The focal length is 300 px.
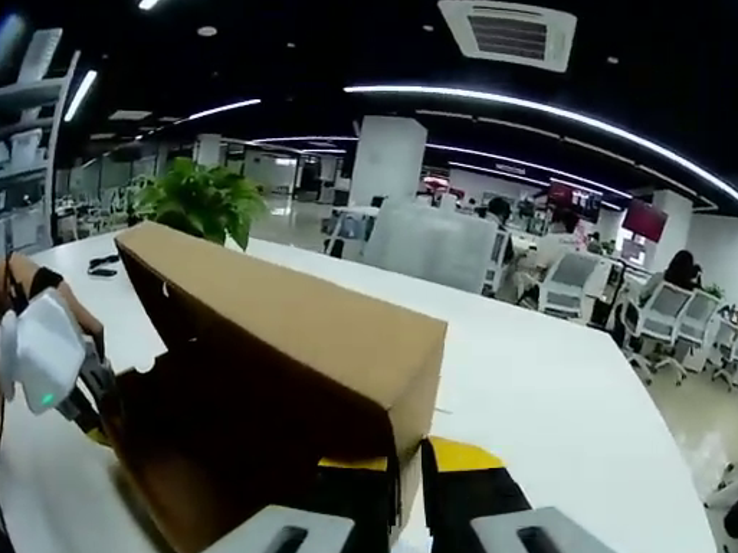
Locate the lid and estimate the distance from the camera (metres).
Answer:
(370, 365), 0.082 metres

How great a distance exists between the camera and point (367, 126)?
5350 mm

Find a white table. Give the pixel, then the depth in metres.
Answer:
(563, 411), 0.393 metres

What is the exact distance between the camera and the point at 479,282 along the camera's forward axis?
1000mm

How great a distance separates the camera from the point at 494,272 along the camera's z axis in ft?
8.633

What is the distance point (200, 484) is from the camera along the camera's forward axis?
21.7 centimetres

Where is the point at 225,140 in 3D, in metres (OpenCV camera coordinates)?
(-3.094, -2.929, 5.485)

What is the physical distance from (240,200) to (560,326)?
3.128ft

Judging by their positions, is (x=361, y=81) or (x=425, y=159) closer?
(x=361, y=81)

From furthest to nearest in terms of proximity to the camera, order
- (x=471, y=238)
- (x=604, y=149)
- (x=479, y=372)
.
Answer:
(x=604, y=149), (x=471, y=238), (x=479, y=372)

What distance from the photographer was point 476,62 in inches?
105.37

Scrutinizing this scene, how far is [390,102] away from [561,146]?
327.2 centimetres

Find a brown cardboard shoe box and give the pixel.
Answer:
(275, 339)

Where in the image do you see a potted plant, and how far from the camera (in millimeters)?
[200, 198], 638 millimeters

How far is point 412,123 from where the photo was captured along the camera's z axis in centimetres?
519.4

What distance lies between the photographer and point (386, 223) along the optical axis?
1154 millimetres

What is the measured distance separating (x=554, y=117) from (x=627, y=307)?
2987mm

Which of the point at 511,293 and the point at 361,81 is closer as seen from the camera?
the point at 511,293

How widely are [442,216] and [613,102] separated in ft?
10.706

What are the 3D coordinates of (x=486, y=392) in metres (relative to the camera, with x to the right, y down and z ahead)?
(0.191, 0.188, 0.441)

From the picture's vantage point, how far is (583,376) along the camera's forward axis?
1.636 feet
